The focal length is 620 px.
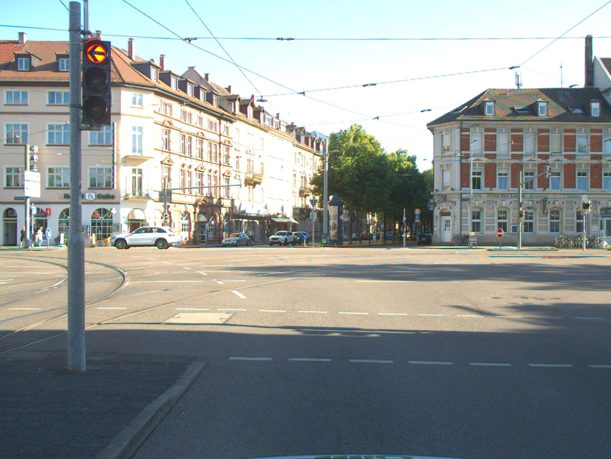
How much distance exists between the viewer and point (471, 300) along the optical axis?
12680 millimetres

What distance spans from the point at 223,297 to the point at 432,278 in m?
7.48

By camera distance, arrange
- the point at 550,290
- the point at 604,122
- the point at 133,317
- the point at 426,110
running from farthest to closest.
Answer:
1. the point at 604,122
2. the point at 426,110
3. the point at 550,290
4. the point at 133,317

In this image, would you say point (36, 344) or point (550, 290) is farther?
point (550, 290)

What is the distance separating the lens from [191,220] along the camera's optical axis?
6744cm

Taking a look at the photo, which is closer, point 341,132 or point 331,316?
point 331,316

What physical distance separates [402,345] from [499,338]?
1632 millimetres

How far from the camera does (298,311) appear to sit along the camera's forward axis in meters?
10.7

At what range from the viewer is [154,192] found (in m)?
59.9

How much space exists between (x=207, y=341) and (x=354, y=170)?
2318 inches

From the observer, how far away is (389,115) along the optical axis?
23.4m

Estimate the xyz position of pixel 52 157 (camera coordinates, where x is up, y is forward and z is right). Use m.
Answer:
(6.34, 58.06, -23.36)

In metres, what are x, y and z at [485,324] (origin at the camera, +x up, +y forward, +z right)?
(-1.44, 9.70, 2.87)

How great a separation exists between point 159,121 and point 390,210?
32.2 meters

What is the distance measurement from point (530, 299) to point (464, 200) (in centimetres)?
4568

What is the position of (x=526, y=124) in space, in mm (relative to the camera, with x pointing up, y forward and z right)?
(9440, 57166, 20824)

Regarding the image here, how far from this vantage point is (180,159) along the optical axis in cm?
6495

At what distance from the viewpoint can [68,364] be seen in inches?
257

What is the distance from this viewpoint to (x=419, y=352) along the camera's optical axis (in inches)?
300

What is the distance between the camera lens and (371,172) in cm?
6950

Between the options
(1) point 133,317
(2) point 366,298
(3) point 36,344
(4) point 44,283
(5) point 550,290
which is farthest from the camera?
(4) point 44,283

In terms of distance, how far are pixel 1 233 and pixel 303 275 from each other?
1934 inches
